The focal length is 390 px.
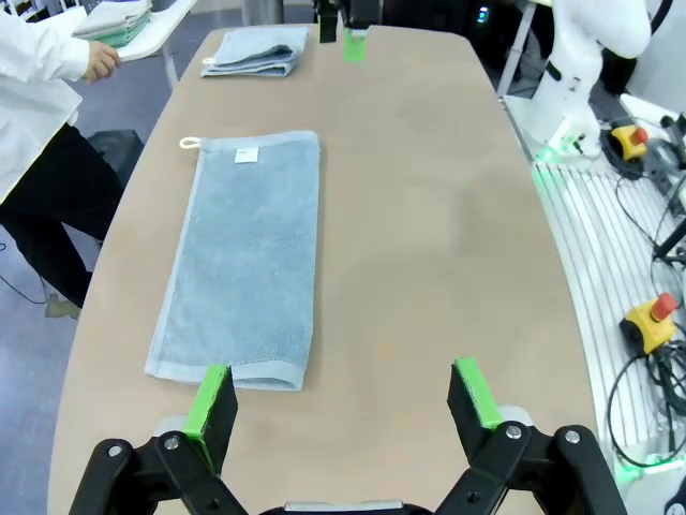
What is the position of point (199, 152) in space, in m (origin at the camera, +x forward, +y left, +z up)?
(0.531, 0.208, 0.164)

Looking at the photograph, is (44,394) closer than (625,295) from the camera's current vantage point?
No

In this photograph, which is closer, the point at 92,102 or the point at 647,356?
the point at 647,356

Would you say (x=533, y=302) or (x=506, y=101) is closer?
(x=533, y=302)

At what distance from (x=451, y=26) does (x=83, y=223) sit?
1.732 meters

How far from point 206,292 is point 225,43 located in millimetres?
564

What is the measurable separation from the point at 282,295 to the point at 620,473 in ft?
1.858

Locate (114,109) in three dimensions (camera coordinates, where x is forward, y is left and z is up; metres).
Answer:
(2.005, 1.414, 0.961)

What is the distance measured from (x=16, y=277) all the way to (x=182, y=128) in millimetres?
1553

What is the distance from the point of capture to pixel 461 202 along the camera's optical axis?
19.47 inches

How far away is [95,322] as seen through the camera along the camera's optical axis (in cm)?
38.8

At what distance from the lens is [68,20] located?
36.82 inches

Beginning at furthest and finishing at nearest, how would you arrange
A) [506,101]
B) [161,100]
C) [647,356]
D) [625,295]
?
[161,100], [506,101], [625,295], [647,356]

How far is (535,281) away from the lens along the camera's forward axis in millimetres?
436

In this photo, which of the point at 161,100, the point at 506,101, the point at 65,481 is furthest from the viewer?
the point at 161,100

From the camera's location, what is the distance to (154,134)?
55.7 cm

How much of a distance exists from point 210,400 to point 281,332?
0.934ft

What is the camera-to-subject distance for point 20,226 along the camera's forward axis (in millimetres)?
732

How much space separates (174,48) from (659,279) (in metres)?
3.000

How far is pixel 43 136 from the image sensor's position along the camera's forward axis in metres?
0.568

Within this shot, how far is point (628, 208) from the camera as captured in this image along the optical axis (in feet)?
2.297

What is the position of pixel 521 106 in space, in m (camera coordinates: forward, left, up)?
(0.816, -0.434, 0.379)

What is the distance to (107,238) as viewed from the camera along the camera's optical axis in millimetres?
450
